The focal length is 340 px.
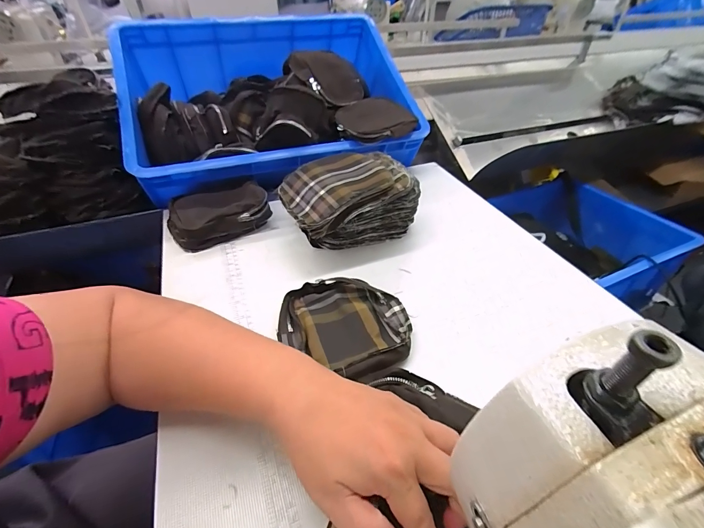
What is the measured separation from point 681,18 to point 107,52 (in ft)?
8.925

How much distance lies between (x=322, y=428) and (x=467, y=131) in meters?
0.935

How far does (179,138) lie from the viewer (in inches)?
23.17

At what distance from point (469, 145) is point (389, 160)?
0.528 m

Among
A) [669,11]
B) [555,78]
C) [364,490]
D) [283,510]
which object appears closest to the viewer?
[364,490]

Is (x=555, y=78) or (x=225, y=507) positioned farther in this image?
(x=555, y=78)

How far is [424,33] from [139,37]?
145.8 cm

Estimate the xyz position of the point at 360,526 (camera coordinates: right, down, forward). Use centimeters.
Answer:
(0.5, 15.8, 20.3)

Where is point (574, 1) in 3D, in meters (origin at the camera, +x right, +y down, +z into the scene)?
(1.310, -1.540, 1.969)

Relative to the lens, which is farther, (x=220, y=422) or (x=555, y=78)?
(x=555, y=78)

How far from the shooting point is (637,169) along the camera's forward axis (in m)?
0.957

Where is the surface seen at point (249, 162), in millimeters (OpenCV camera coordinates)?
(-165, -166, 546)

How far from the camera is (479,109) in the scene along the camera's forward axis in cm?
96.1

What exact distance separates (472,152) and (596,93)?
22.45 inches

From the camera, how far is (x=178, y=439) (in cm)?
29.5

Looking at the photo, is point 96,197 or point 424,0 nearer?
point 96,197

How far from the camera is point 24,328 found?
235 millimetres

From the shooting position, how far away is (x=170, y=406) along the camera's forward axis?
0.969 feet

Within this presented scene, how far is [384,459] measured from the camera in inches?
8.51

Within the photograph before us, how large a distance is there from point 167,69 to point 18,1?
4.616 ft

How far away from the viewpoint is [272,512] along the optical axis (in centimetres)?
25.6

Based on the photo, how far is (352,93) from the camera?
2.150 ft

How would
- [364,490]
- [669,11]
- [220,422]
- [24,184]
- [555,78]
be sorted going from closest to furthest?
[364,490]
[220,422]
[24,184]
[555,78]
[669,11]
